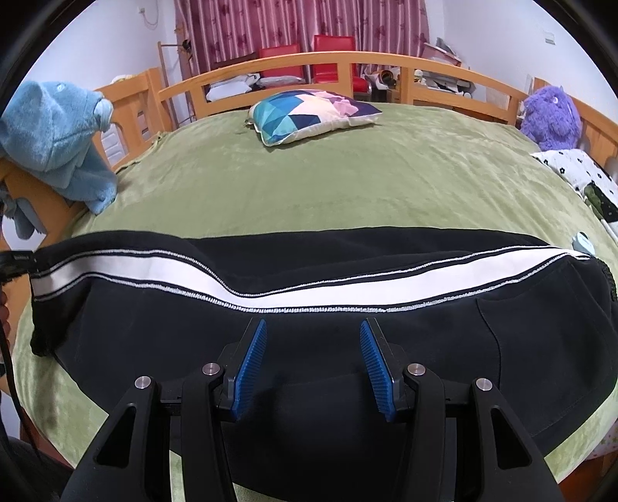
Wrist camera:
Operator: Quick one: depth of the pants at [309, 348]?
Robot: ~16.7 cm.
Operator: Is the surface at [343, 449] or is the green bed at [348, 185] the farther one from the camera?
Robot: The green bed at [348, 185].
